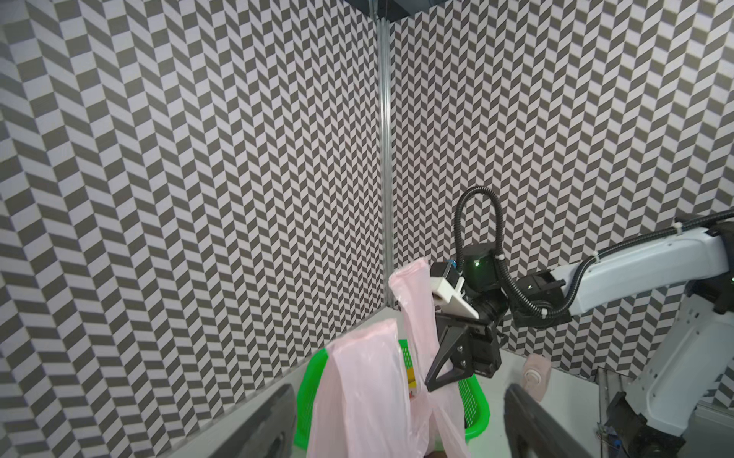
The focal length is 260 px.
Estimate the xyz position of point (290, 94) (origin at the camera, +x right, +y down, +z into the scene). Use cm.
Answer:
(-25.1, -35.5, 62.6)

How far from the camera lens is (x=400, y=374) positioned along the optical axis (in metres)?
0.174

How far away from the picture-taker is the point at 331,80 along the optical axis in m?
0.711

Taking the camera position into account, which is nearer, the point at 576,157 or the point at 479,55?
the point at 576,157

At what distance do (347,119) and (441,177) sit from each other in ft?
1.101

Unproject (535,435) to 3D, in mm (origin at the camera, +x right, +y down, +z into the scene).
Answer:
(39, 49, 72)

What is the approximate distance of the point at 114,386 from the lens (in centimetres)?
46.4

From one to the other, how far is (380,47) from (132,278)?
87.4 centimetres

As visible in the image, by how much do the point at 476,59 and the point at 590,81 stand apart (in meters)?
0.279

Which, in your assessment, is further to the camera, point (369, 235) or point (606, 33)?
point (369, 235)

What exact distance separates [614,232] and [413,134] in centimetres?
60.5

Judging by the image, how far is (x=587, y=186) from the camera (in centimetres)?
63.0

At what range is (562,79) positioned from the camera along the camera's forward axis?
2.008ft

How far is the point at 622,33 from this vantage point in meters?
0.541

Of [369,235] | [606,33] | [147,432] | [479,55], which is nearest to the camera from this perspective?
[147,432]

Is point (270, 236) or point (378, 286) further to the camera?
point (378, 286)

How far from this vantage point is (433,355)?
314mm

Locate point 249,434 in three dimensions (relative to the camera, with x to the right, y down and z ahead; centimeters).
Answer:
(-3.7, 4.4, 6.6)

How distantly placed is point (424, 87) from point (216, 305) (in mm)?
803

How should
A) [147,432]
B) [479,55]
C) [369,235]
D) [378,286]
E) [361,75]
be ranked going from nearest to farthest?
[147,432]
[479,55]
[361,75]
[369,235]
[378,286]

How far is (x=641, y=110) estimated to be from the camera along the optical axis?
549mm

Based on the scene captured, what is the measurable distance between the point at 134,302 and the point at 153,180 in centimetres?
21.1

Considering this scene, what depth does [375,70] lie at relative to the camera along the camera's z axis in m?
0.837
